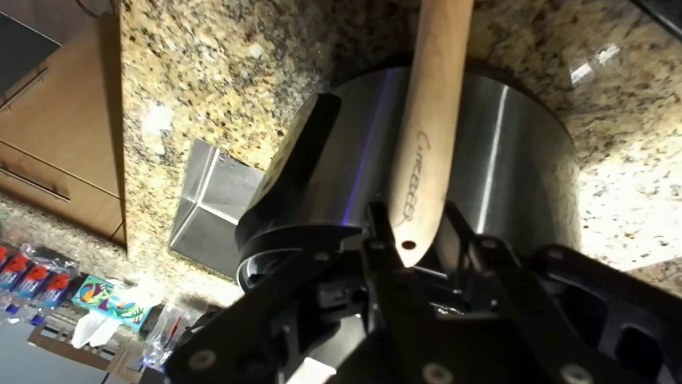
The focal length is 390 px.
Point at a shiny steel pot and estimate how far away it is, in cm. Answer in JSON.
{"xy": [495, 154], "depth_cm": 23.5}
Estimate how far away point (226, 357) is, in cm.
8.1
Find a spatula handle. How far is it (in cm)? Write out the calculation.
Pixel: (433, 106)
Endpoints: (402, 127), (455, 136)
Size in pixels = sqrt((455 - 402)^2 + (136 - 127)^2) = 54 px
True size ≈ 2.1 cm
Depth = focal length * true size / size in pixels = 390 * 2.1 / 54 = 15.2 cm
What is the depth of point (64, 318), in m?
1.442
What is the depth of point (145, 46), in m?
0.398
